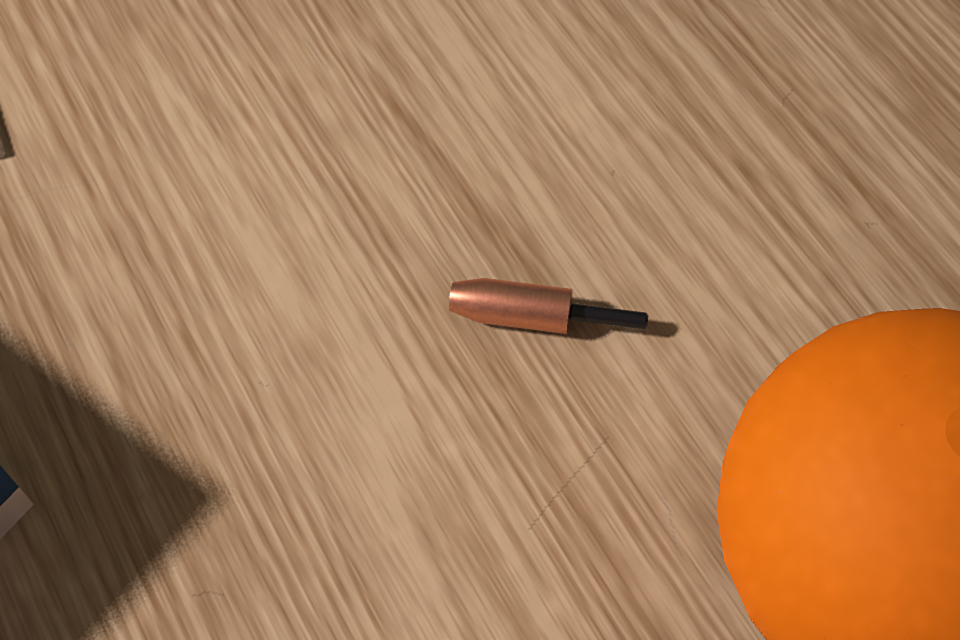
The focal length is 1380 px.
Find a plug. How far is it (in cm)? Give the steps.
Location: (532, 306)
Opposite edges: (450, 296), (647, 321)
Apparent size = sqrt((647 - 450)**2 + (321 - 296)**2) = 199 px
Actual size ~ 4.5 cm
Distance = focal length * actual size / apparent size = 1380 * 4.5 / 199 = 31.2 cm
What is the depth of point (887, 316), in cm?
25.5
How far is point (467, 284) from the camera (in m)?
0.319
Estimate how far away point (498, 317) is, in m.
0.317
